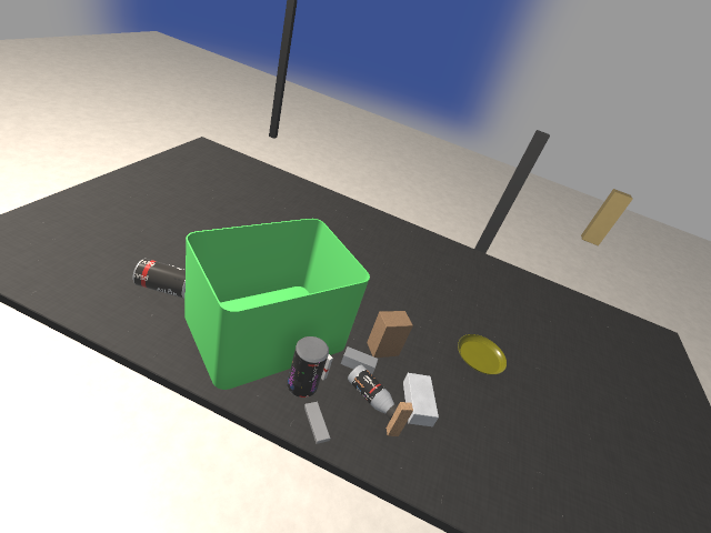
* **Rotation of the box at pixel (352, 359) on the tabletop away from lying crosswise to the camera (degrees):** 16
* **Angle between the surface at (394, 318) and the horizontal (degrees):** 0
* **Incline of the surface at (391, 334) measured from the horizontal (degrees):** 90
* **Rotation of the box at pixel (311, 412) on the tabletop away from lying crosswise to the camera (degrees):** 68
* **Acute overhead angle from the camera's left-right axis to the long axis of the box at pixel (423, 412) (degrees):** 89
